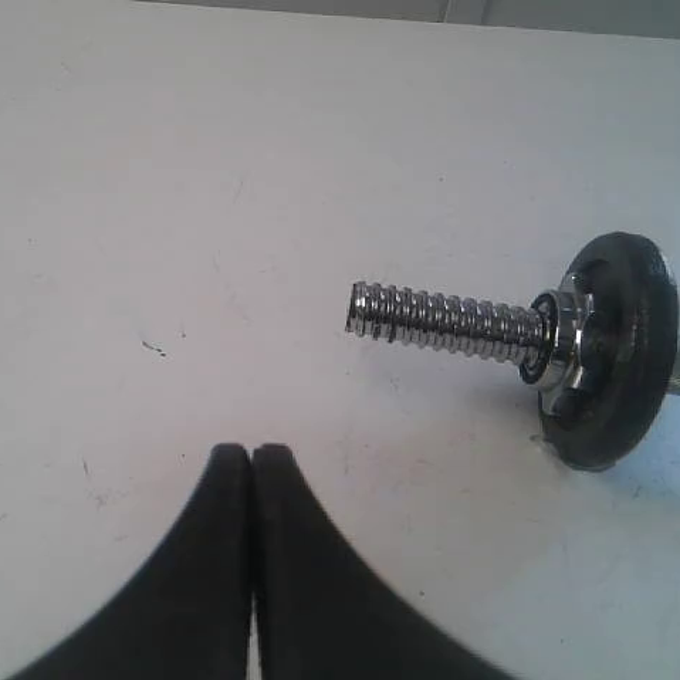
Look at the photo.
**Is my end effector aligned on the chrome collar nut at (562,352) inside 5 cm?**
No.

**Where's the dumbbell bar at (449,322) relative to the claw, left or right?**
Right.

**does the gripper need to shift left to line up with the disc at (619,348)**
No.

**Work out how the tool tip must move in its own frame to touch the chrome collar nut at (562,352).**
Right: 10.8 cm / down: 2.6 cm / forward: 11.7 cm.

